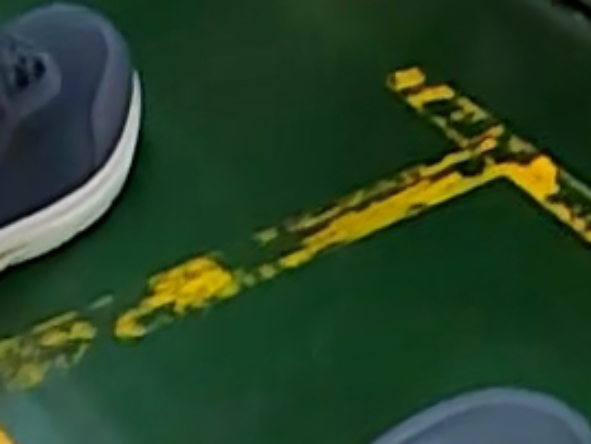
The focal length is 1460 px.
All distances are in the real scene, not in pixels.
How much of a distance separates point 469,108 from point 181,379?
0.321 metres

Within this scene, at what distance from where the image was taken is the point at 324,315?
2.754 ft

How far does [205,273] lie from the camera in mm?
838

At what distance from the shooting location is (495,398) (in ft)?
2.346

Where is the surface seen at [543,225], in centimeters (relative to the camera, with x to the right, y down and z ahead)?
(15.1, 0.1, 94.6)

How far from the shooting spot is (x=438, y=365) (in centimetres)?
80.9

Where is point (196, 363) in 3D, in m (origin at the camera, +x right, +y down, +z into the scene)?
(-0.054, 0.076, 0.797)

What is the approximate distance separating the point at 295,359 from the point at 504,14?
474 millimetres

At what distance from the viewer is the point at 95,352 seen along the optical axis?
78.2 centimetres

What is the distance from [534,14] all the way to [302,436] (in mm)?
530

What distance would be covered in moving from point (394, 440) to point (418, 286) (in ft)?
0.606

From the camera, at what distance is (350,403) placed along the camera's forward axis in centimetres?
78.1

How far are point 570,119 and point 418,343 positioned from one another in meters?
0.470

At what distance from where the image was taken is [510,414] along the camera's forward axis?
0.708m

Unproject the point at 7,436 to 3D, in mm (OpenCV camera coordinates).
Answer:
(-142, 107, 723)

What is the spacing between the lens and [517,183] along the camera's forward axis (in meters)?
0.964

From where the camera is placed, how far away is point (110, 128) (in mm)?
849

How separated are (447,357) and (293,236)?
0.117m
